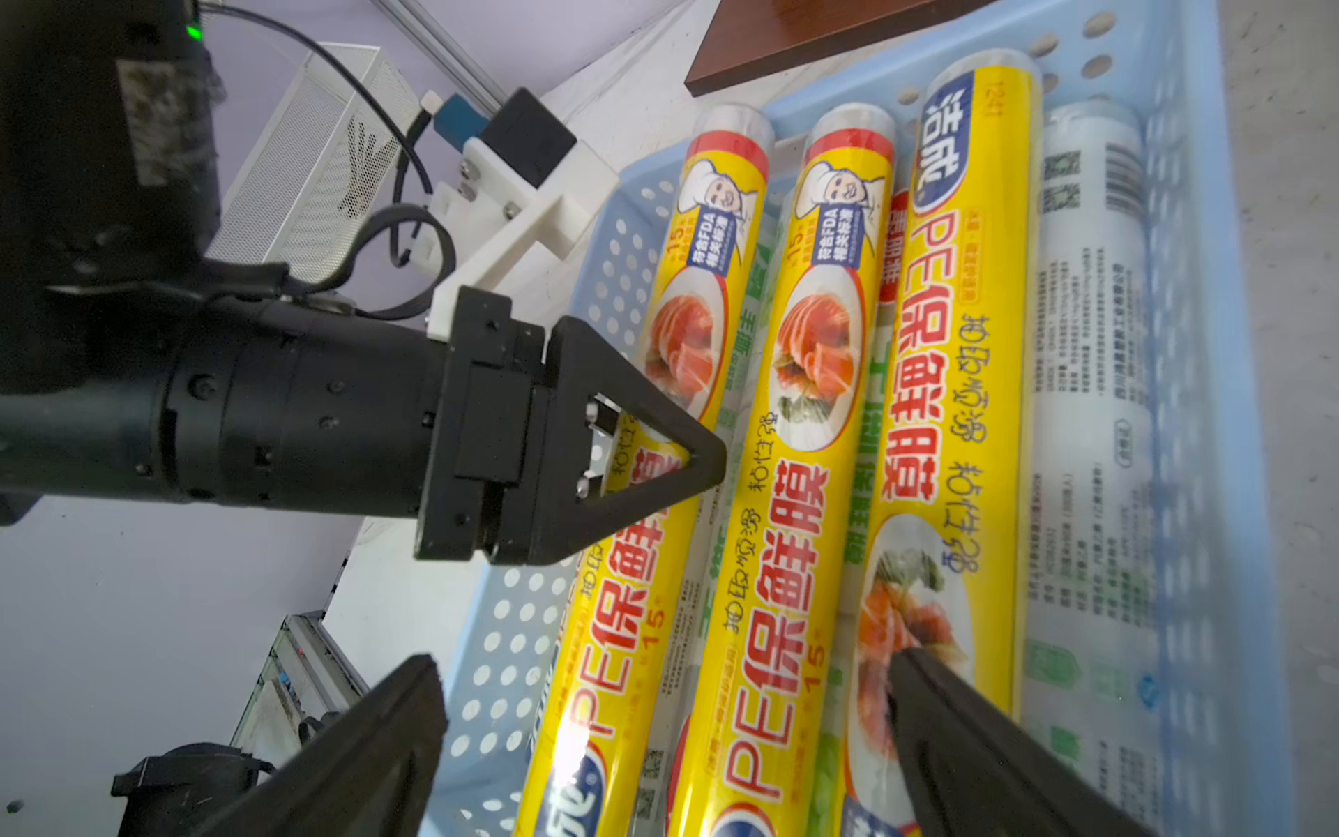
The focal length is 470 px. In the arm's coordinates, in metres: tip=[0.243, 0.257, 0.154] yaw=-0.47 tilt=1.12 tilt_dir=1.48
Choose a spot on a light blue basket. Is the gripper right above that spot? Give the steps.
Light blue basket: at (1217, 435)
Going straight down, the gripper lands at: (794, 687)
Error right in the picture ~ 0.105 m
Error up in the picture ~ 0.043 m
Picture right, in the arm's axes = (cos(yaw), sin(yaw)) = (cos(-0.47), sin(-0.47)) = (0.892, -0.453)
Picture up, in the arm's axes = (-sin(yaw), cos(yaw)) = (0.453, 0.892)
Move = error right * picture right + error up * picture up = 0.105 * (0.892, -0.453) + 0.043 * (0.453, 0.892) = (0.113, -0.009) m
New position = tip + move = (0.243, 0.257) + (0.113, -0.009) = (0.356, 0.248) m
Length of the move = sqrt(0.113**2 + (-0.009)**2) = 0.113 m
Lined up (within 0.02 m)? 0.113 >= 0.02, so no
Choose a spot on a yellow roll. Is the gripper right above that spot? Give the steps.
Yellow roll: at (713, 240)
Going straight down, the gripper lands at: (794, 687)
Error right in the picture ~ -0.005 m
Error up in the picture ~ 0.160 m
Picture right, in the arm's axes = (cos(yaw), sin(yaw)) = (cos(-0.47), sin(-0.47)) = (0.892, -0.453)
Picture up, in the arm's axes = (-sin(yaw), cos(yaw)) = (0.453, 0.892)
Move = error right * picture right + error up * picture up = -0.005 * (0.892, -0.453) + 0.160 * (0.453, 0.892) = (0.068, 0.145) m
New position = tip + move = (0.243, 0.257) + (0.068, 0.145) = (0.311, 0.402) m
Length of the move = sqrt(0.068**2 + 0.145**2) = 0.160 m
Lined up (within 0.02 m)? 0.160 >= 0.02, so no
